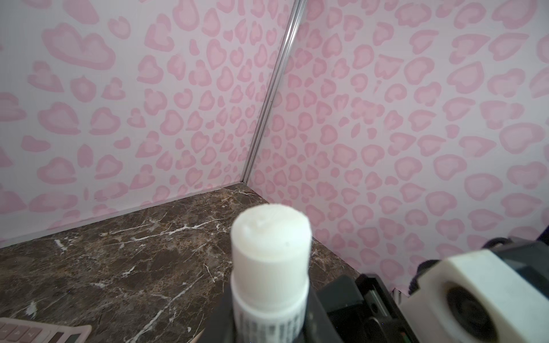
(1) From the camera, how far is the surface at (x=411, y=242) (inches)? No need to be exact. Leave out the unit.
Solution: 25
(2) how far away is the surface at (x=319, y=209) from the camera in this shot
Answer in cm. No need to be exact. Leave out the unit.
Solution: 80
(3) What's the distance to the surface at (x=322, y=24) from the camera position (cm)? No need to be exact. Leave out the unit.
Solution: 71
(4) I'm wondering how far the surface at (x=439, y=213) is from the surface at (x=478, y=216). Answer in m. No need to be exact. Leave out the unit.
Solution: 0.08
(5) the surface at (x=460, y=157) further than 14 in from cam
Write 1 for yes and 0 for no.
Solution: 1
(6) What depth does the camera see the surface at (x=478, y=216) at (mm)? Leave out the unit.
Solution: 541
